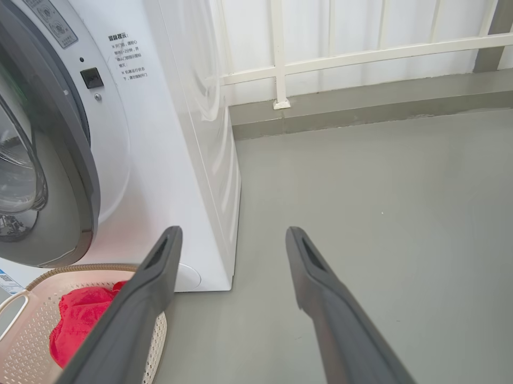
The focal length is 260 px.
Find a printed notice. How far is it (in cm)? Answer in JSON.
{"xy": [129, 62], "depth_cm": 28.6}
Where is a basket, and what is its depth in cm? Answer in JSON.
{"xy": [15, 361], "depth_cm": 46.6}
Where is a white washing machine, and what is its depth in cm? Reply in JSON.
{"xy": [117, 179], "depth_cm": 41.1}
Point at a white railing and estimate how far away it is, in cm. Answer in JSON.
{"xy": [488, 40], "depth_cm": 94.3}
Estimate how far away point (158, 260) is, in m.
0.088
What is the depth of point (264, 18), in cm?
102.3
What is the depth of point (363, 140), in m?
0.967
